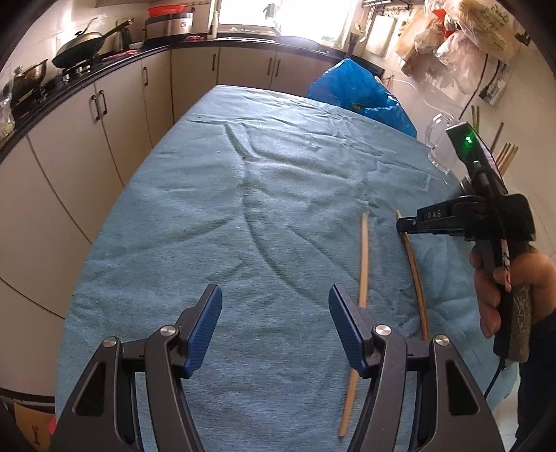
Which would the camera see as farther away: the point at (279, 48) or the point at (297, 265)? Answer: The point at (279, 48) is the farther one.
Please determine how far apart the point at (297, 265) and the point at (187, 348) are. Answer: That's roughly 5.4 inches.
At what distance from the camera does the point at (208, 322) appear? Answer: Roughly 3.5 inches.
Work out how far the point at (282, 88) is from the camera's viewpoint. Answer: Depth: 47.0 inches.
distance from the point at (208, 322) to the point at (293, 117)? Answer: The distance is about 15.8 inches.
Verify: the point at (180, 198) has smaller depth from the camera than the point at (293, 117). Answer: yes
